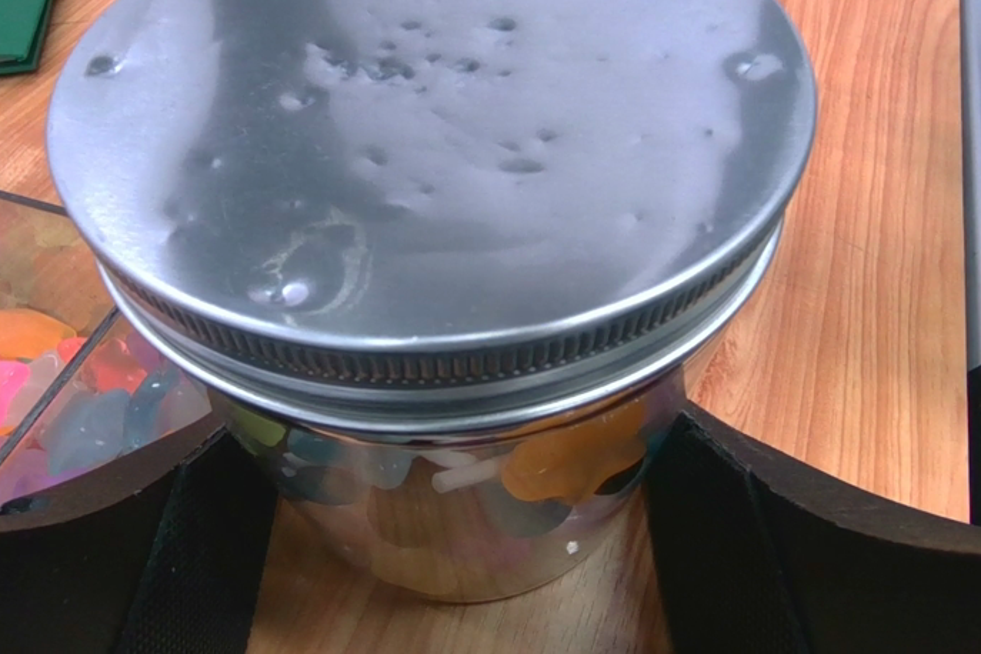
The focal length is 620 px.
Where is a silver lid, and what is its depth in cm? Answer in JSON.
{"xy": [426, 176], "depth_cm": 5.7}
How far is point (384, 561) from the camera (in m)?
0.106
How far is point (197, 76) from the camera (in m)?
0.066
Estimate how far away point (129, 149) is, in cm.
6.0
